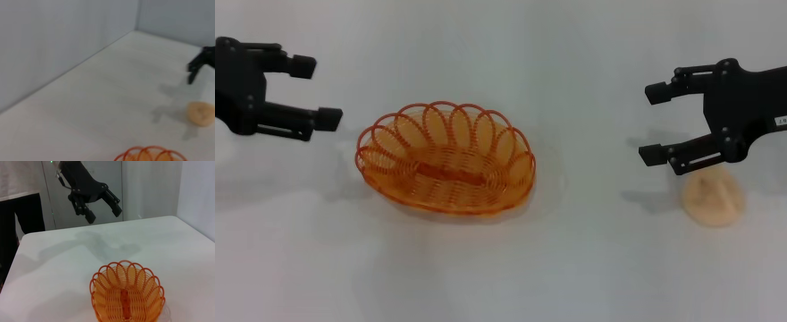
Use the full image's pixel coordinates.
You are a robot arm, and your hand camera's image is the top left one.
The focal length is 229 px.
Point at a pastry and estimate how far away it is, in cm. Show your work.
Position in the image: (202, 113)
Edge pixels: (199, 126), (203, 102)
Span in pixels = sqrt((203 - 199)^2 + (126 - 102)^2) = 24 px
Actual span ≈ 5.6 cm
Distance from the camera = focal length * actual span / span in pixels = 229 * 5.6 / 24 = 53.4 cm
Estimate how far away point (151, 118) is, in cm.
51.0
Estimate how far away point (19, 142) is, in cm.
41.9
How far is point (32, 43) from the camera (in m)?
0.484
